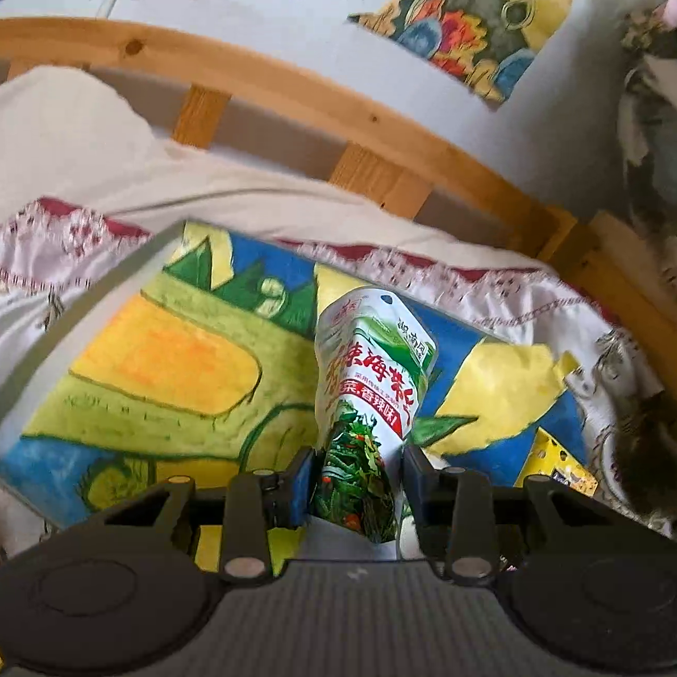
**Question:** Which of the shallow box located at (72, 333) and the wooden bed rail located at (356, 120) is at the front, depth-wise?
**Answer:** the shallow box

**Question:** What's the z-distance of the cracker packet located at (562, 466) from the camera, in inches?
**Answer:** about 7.2 in

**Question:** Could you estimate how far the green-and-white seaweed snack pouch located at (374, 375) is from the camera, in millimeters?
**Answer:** about 166 mm

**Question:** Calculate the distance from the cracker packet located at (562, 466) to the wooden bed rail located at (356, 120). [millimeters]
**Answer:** about 390 mm

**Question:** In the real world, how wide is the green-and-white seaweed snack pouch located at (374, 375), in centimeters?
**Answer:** about 4.3 cm

